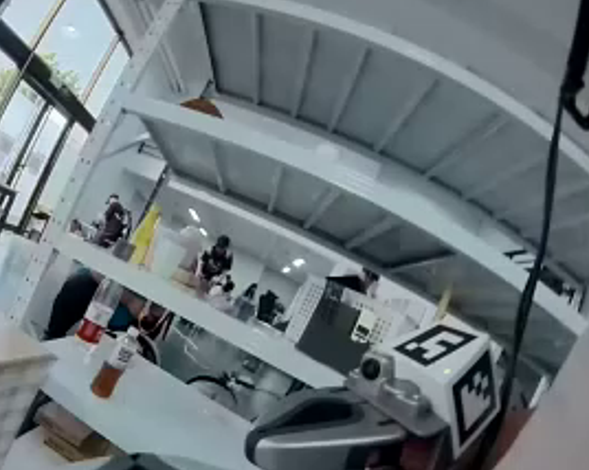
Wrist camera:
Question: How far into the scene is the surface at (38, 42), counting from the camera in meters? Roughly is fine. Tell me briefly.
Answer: About 3.5 meters from the camera.

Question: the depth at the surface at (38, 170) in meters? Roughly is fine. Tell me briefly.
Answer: About 4.5 meters from the camera.

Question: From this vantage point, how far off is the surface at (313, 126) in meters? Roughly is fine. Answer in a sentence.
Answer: Its depth is about 1.5 meters.

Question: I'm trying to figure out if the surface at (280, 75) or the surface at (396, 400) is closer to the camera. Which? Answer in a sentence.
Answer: The surface at (396, 400) is closer to the camera.

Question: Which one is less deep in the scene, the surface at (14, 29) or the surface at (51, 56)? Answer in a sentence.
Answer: The surface at (14, 29) is nearer.

